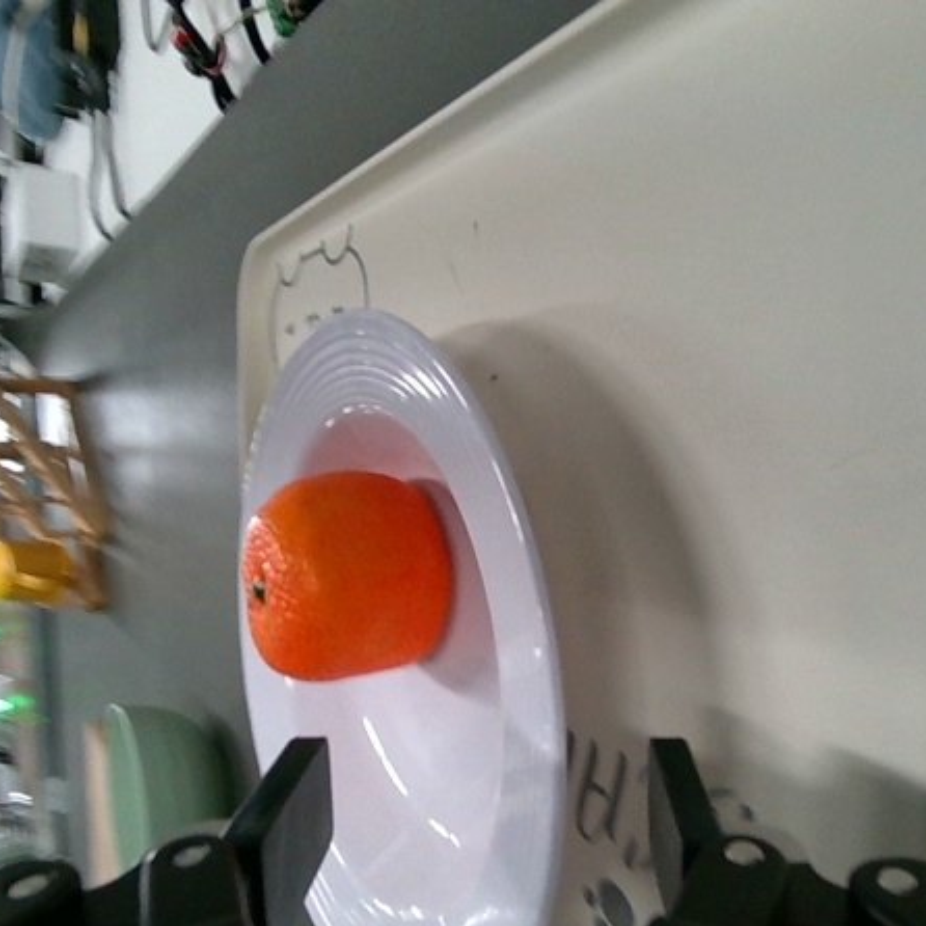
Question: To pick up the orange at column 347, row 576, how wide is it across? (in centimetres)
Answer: Maybe 6.4 cm.

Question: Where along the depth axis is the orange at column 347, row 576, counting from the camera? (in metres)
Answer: About 0.235 m.

